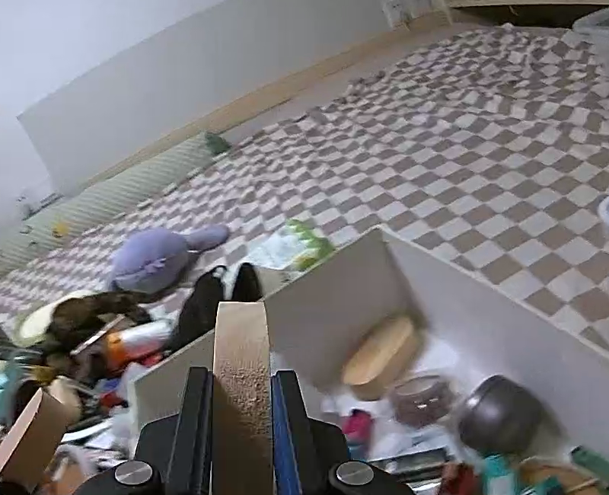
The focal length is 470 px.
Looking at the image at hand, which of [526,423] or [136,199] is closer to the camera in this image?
[526,423]

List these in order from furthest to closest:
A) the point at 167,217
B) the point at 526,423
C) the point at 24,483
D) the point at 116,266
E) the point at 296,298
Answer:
the point at 167,217 > the point at 116,266 > the point at 296,298 > the point at 526,423 > the point at 24,483

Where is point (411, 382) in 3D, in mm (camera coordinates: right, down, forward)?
(87, 106, 359)

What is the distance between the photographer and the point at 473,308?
32.5cm

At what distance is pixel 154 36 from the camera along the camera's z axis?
1225mm

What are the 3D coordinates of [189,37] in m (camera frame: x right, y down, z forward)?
(-0.322, -0.619, 1.253)

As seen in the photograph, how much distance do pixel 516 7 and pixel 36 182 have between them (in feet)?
5.022

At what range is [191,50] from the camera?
1270 mm

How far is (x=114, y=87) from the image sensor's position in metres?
1.251

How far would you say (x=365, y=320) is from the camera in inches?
17.14

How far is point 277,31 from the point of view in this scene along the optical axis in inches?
51.60

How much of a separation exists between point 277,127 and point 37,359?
859mm

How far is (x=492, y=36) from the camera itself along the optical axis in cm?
109.2

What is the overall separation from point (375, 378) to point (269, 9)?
47.93 inches

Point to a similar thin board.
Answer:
[240, 425]

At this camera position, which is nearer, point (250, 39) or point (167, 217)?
point (167, 217)

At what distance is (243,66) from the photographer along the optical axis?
1329 mm

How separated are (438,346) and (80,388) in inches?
16.86
